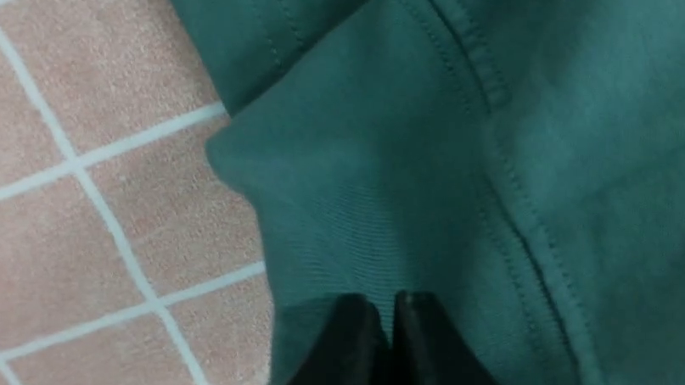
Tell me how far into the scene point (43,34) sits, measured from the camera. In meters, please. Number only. 0.167
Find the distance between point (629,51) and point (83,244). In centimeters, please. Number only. 13.0
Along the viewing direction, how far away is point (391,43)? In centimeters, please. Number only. 14.9
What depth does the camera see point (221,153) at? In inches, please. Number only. 6.1
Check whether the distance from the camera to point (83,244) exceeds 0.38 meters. No.
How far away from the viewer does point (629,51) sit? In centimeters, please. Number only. 13.9
